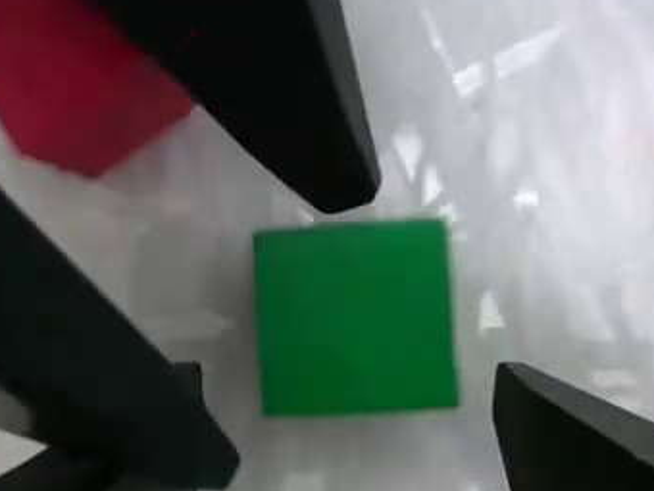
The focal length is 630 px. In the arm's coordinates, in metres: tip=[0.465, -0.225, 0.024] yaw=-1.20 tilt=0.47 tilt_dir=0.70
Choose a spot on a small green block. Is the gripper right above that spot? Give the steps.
Small green block: at (354, 316)
Where the gripper would land: (344, 398)
Gap right in the picture ≈ 0.001 m
Gap up in the picture ≈ 0.014 m
Picture right, in the arm's axes = (cos(yaw), sin(yaw)) = (cos(-1.20), sin(-1.20)) = (0.362, -0.932)
Picture up, in the arm's axes = (-sin(yaw), cos(yaw)) = (0.932, 0.362)
Move = gap right · picture right + gap up · picture up = 0.001 · (0.362, -0.932) + 0.014 · (0.932, 0.362) = (0.013, 0.004) m
New position = tip + move = (0.465, -0.225) + (0.013, 0.004) = (0.478, -0.221) m
Distance to move = √(0.013² + 0.004²) = 0.014 m
Lined up (within 0.02 m)? 0.014 < 0.02, so yes
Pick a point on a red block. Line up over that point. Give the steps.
Red block: at (62, 68)
Where the gripper would land: (344, 398)
Gap right in the picture ≈ -0.047 m
Gap up in the picture ≈ 0.057 m
Picture right, in the arm's axes = (cos(yaw), sin(yaw)) = (cos(-1.20), sin(-1.20)) = (0.362, -0.932)
Picture up, in the arm's axes = (-sin(yaw), cos(yaw)) = (0.932, 0.362)
Move = gap right · picture right + gap up · picture up = -0.047 · (0.362, -0.932) + 0.057 · (0.932, 0.362) = (0.036, 0.064) m
New position = tip + move = (0.465, -0.225) + (0.036, 0.064) = (0.501, -0.161) m
Distance to move = √(0.036² + 0.064²) = 0.073 m
Lined up already (within 0.02 m)? 0.073 ≥ 0.02, so no
